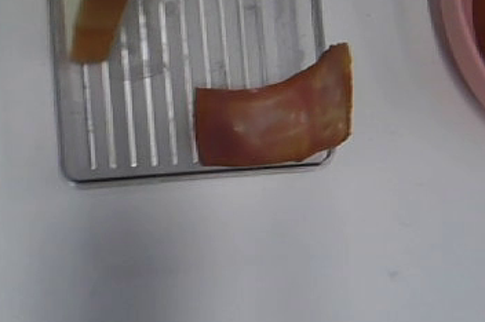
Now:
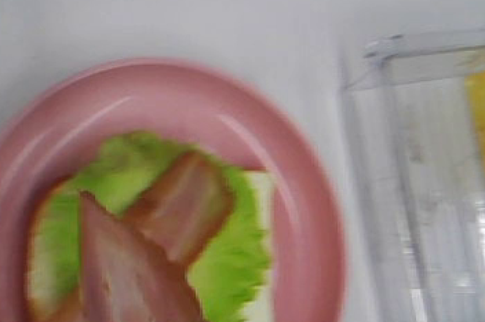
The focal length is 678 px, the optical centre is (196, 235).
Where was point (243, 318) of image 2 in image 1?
out of view
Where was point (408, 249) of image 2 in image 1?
out of view
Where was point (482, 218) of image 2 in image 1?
out of view
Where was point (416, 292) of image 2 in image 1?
out of view
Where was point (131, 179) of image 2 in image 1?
out of view
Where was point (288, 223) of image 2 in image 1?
out of view
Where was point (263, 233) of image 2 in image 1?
out of view
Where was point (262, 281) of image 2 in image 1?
out of view
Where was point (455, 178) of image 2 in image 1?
out of view
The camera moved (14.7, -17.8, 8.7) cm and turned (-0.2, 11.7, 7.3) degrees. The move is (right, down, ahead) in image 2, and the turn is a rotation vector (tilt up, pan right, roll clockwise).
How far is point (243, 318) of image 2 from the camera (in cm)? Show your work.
Match in image 1: out of view, so can't triangulate
Depth by eye ≈ 35.6 cm
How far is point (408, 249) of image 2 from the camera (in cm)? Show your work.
Match in image 1: out of view, so can't triangulate
Depth by eye ≈ 43.2 cm
